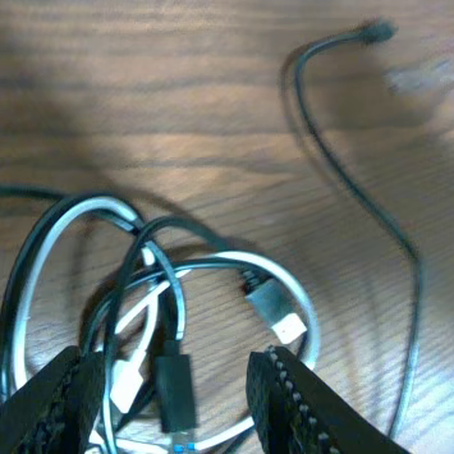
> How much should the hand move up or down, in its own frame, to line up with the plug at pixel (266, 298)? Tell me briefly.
It's 44mm down.
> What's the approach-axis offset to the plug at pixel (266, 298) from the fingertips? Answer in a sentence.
To be level with the plug at pixel (266, 298), the gripper must still advance 88mm.
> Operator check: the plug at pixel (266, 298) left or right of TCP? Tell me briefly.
The plug at pixel (266, 298) lies to the gripper's right.
